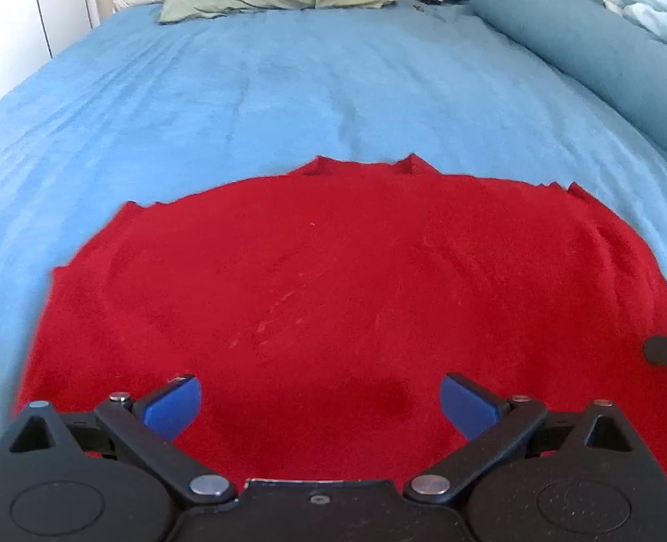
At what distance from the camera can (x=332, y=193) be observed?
9.51 inches

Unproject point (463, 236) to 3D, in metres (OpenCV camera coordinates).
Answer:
(0.078, -0.022, 0.215)

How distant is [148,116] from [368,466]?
1.300 ft

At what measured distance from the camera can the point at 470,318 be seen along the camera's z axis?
0.179 m

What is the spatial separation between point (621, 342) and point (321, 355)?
176 mm

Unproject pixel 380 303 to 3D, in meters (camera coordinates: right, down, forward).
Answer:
(0.023, 0.016, 0.183)

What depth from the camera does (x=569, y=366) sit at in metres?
0.162

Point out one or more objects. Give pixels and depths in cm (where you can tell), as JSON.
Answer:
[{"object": "red garment", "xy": [324, 286], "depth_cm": 19.0}, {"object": "teal bolster", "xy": [600, 45]}]

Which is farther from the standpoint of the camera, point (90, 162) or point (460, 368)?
point (90, 162)

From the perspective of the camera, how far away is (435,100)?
37.8cm

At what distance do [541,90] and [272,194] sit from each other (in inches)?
18.15

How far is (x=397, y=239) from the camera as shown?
0.698ft

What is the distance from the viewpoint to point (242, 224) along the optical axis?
0.728ft

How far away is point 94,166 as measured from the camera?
28.5 cm

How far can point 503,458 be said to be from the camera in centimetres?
6.8

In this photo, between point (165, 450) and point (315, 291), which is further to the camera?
point (315, 291)

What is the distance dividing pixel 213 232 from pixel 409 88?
1.016 feet

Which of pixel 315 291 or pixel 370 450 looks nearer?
pixel 370 450
